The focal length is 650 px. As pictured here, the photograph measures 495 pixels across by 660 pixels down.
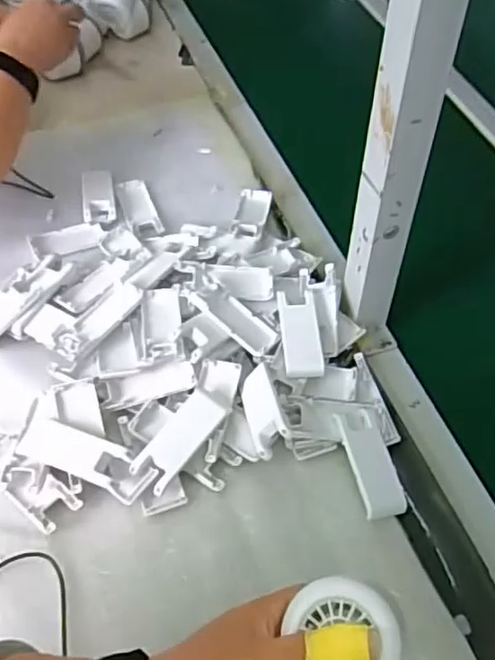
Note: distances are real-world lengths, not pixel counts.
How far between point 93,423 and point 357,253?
0.979 ft

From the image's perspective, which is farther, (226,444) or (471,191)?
(471,191)

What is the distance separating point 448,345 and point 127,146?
512mm

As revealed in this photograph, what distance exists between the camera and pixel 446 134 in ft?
2.89

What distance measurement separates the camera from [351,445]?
59.2 cm

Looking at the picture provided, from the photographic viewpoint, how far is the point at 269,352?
25.21 inches

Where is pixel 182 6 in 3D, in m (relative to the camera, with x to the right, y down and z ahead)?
(-0.109, -0.550, 1.129)

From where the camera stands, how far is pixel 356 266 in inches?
25.22

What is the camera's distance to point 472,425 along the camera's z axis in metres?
0.85

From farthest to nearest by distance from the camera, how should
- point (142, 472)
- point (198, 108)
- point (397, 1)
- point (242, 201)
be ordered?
1. point (198, 108)
2. point (242, 201)
3. point (142, 472)
4. point (397, 1)

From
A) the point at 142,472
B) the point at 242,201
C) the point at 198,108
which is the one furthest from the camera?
the point at 198,108

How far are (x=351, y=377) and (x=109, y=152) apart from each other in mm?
486

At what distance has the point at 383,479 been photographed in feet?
1.88

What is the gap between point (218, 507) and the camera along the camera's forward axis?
1.879 ft

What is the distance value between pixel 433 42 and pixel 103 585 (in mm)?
491

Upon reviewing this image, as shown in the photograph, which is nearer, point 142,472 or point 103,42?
point 142,472

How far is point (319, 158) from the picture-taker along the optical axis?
1611 mm

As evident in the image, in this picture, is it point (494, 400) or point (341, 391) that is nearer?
point (341, 391)

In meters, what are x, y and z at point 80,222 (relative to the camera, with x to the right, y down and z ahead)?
(-0.201, -0.129, 0.790)

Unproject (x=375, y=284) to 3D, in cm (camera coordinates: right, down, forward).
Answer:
(12.9, -4.6, 65.2)

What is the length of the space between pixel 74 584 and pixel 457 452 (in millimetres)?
371

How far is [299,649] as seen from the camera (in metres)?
0.29

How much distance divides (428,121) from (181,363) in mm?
311
